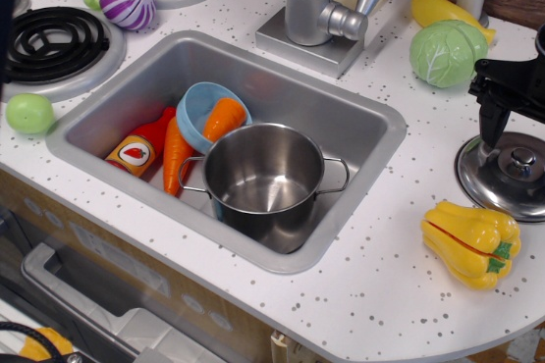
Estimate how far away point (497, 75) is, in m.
0.40
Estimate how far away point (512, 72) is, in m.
0.40
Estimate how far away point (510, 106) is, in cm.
41.5
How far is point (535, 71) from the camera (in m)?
0.37
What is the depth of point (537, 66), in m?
0.37
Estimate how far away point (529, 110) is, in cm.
40.8
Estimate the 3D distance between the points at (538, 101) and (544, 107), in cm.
0.6
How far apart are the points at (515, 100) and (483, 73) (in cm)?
3.0
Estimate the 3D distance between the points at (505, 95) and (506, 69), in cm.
2.0
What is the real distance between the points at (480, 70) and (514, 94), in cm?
3.1
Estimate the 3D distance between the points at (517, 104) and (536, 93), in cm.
2.6
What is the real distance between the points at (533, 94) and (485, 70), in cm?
3.6
